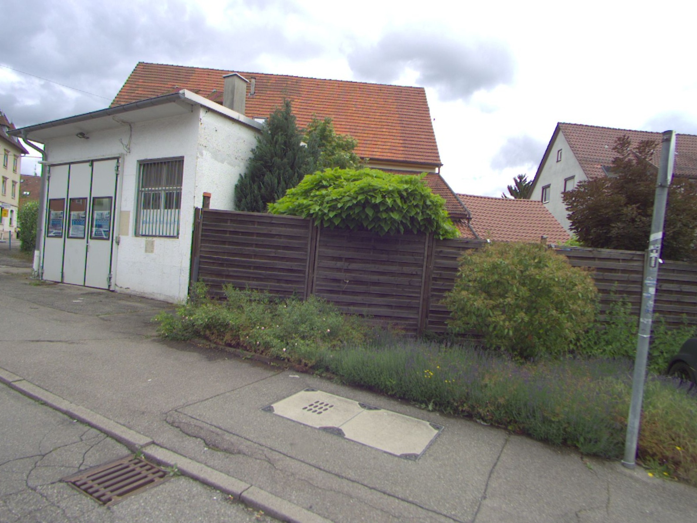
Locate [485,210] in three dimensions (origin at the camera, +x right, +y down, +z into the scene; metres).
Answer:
(6.81, -2.41, 21.52)

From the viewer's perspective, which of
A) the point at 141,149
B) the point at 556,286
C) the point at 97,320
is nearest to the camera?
the point at 556,286

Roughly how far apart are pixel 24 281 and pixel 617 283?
47.5 ft

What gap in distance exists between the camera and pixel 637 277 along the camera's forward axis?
726 centimetres

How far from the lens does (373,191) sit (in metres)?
6.38

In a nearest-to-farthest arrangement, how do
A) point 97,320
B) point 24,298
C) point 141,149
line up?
point 97,320
point 24,298
point 141,149

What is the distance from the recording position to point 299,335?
5.81m

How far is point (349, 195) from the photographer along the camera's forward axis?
6410 mm

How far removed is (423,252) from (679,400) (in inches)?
146

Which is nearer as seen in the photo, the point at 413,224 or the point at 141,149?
the point at 413,224

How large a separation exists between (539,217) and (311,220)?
1762 cm

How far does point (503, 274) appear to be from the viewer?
5.44 m

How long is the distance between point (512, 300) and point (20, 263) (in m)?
18.4

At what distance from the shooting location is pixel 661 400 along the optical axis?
4.05 meters

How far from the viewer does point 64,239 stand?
38.7 ft

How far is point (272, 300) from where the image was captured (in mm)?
6748

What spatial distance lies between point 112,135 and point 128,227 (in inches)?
97.1

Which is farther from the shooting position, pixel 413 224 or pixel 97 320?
pixel 97 320

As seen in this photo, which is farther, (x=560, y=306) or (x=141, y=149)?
(x=141, y=149)

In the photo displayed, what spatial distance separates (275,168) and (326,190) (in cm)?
347

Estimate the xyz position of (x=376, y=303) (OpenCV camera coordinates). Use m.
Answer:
(0.45, 0.67, 6.95)

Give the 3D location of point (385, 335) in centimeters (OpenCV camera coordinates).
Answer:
(52, 102, 613)

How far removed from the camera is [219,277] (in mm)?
6764
